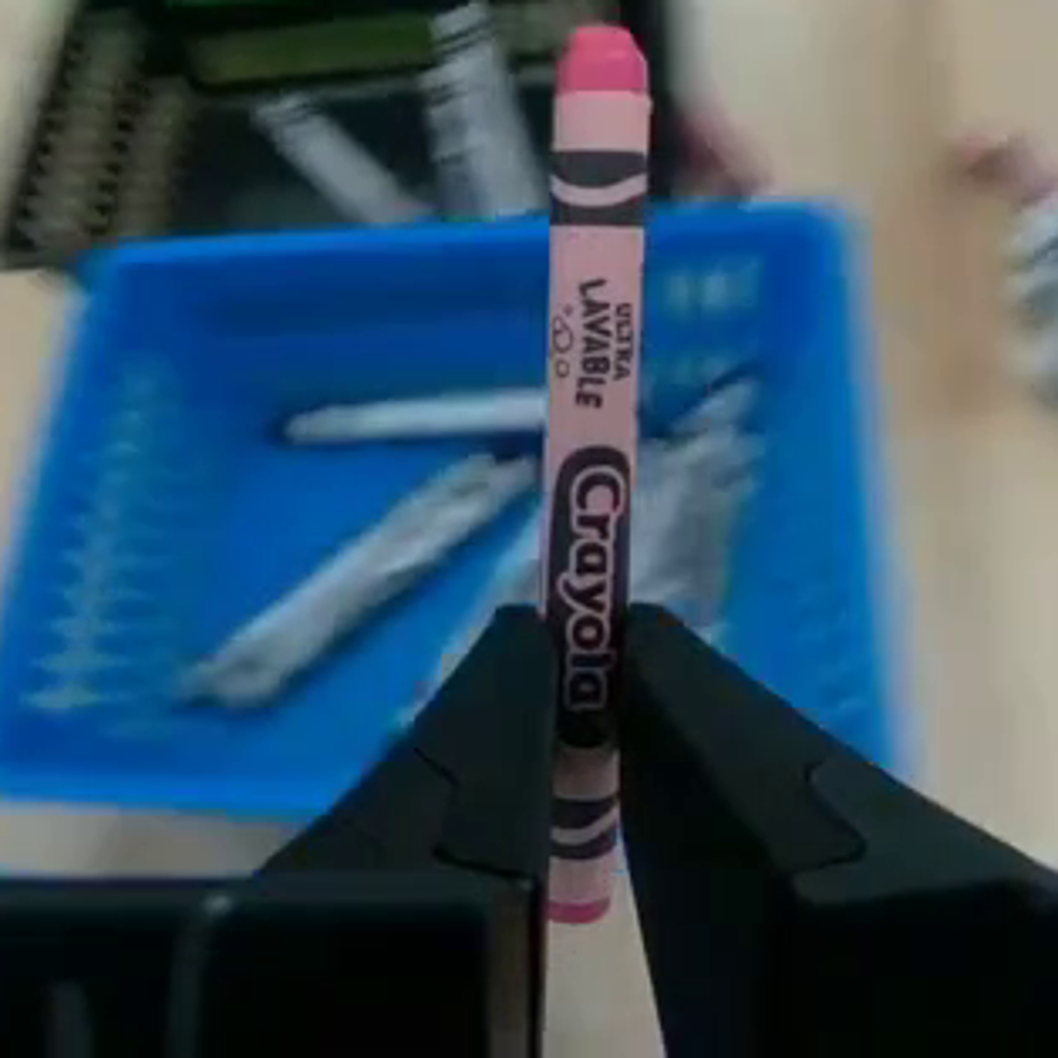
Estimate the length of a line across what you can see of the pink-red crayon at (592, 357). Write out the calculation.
Real size ≈ 8.1 cm
Endpoints: (570, 925), (606, 26)
Apparent size = √((606 − 570)² + (925 − 26)²) = 900 px
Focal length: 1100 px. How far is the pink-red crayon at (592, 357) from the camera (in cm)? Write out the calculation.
Depth = focal length × real size / apparent size = 1100 × 8.1 / 900 = 9.9 cm
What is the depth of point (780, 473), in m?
0.212
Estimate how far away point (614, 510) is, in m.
0.098
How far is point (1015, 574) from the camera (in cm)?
22.3
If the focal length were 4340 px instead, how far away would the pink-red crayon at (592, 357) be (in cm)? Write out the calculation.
Depth = focal length × real size / apparent size = 4340 × 8.1 / 900 = 39.1 cm
